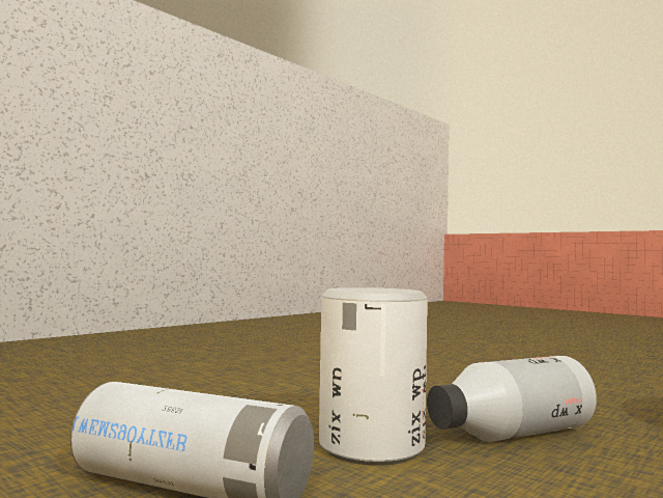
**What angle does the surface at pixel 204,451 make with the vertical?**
14 degrees

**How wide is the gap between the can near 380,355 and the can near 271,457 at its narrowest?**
4.3 centimetres

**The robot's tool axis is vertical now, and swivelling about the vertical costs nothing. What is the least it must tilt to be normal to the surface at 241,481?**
79 degrees

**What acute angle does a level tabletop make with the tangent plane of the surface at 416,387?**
90 degrees

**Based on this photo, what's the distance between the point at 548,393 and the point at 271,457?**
22.6 centimetres

